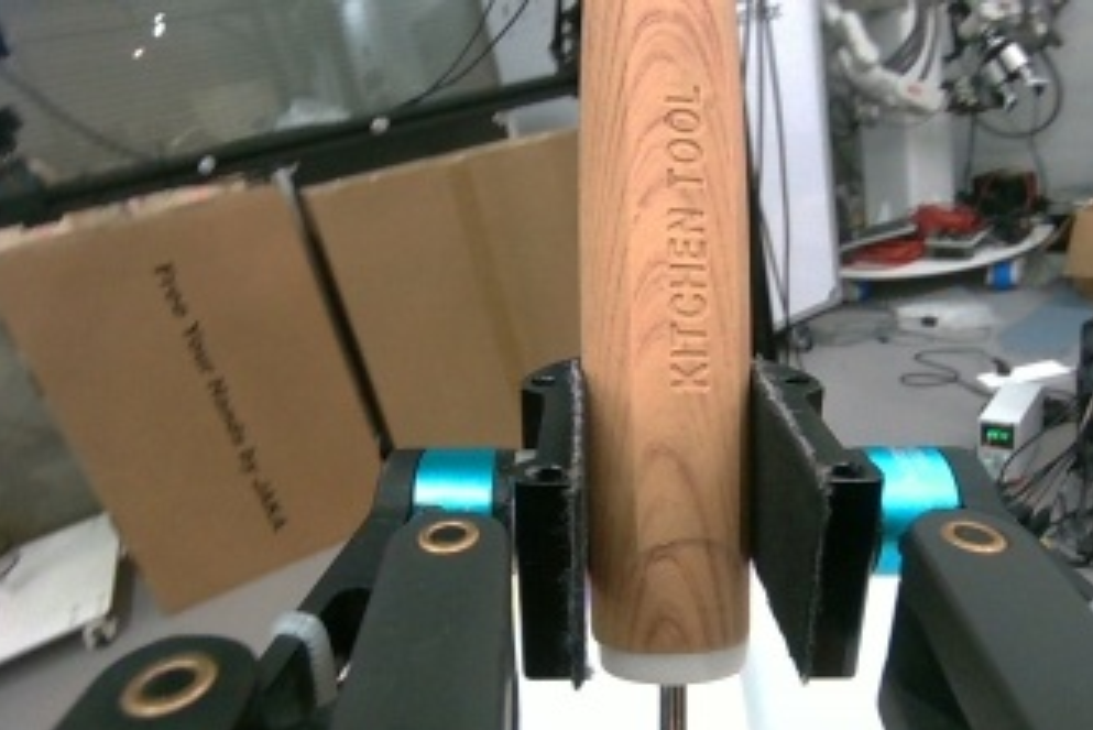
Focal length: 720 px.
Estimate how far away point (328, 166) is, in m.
1.88
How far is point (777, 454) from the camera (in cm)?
9.1
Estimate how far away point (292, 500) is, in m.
1.88
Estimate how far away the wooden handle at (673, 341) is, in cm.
10.5
